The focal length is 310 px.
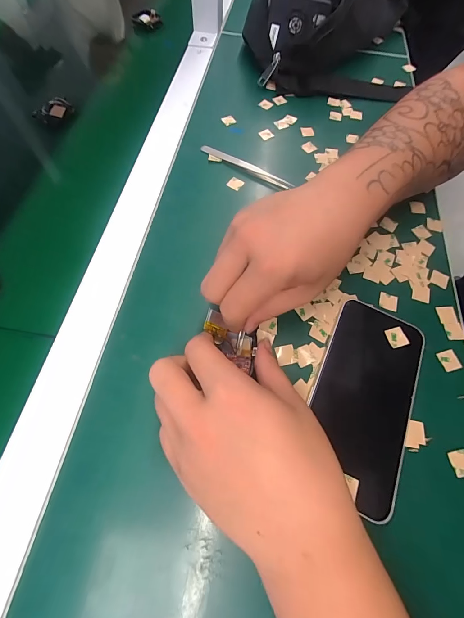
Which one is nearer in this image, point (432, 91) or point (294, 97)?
point (432, 91)

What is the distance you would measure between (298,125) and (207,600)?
0.446 metres

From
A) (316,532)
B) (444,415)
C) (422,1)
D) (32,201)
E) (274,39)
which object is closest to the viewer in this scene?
(316,532)

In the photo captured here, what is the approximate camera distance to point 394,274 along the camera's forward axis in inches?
11.33

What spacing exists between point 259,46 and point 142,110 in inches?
16.26

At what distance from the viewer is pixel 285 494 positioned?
16.2 centimetres

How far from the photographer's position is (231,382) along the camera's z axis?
17.9 centimetres

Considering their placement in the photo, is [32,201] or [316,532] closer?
[316,532]

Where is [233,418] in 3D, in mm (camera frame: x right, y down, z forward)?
(1, 56, 169)

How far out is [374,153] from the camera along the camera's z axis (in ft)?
0.754

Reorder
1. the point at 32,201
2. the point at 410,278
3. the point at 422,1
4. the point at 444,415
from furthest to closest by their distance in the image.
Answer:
the point at 32,201 > the point at 422,1 > the point at 410,278 > the point at 444,415

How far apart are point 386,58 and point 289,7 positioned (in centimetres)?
19.3

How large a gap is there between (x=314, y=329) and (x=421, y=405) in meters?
0.097

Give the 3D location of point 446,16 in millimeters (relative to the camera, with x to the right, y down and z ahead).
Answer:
(542, -740, 681)

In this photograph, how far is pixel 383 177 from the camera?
21.8 centimetres

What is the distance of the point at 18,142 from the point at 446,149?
0.993m

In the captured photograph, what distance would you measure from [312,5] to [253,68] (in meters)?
0.098

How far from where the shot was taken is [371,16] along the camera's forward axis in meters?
0.375

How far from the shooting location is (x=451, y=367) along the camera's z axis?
25.8cm

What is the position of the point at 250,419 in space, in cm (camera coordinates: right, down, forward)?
(1.0, 5.6, 17.0)

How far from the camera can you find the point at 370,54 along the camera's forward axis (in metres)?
0.431

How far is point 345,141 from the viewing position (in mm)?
354

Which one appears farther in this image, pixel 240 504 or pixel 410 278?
pixel 410 278
